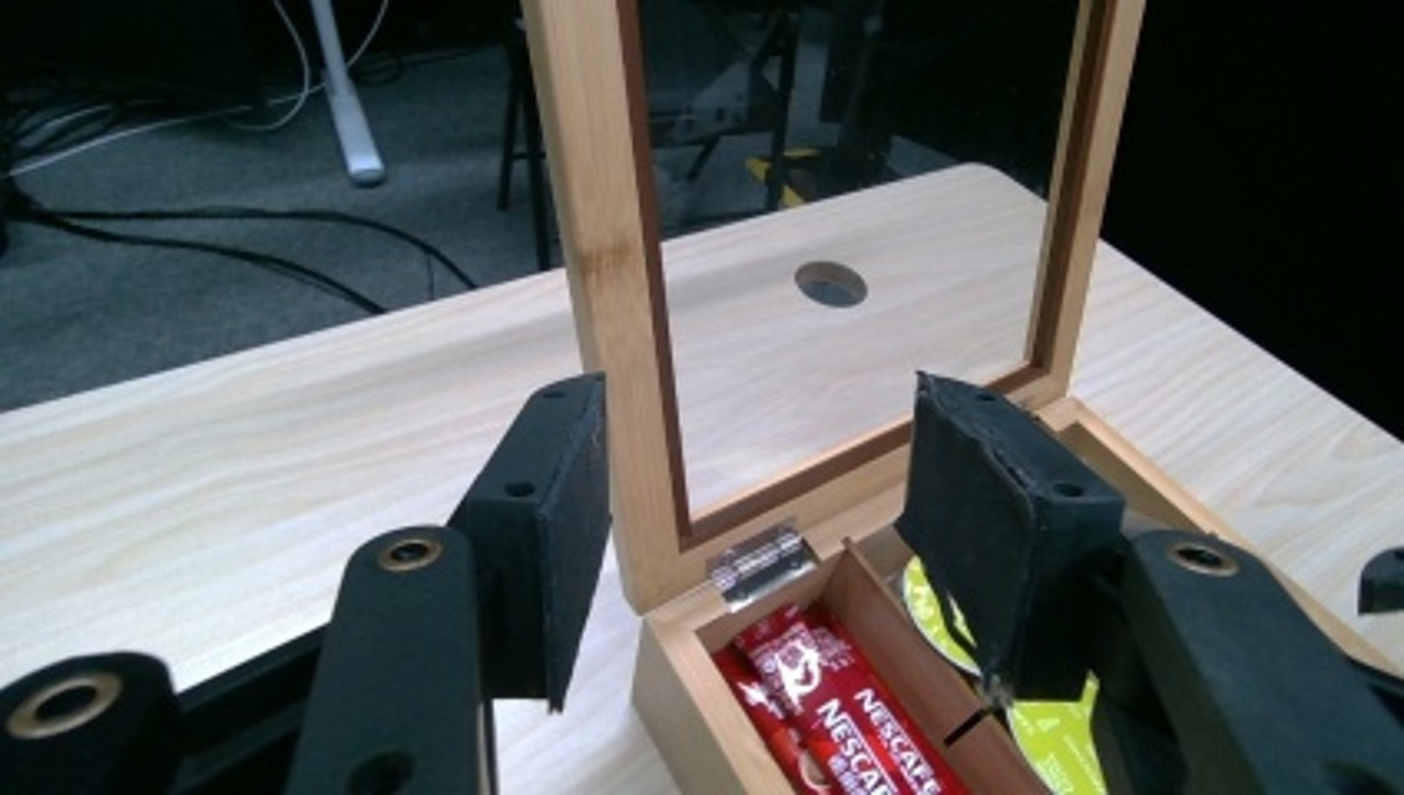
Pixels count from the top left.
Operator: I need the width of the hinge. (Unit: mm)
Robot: 18 mm.
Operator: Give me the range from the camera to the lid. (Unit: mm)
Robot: 228 mm.
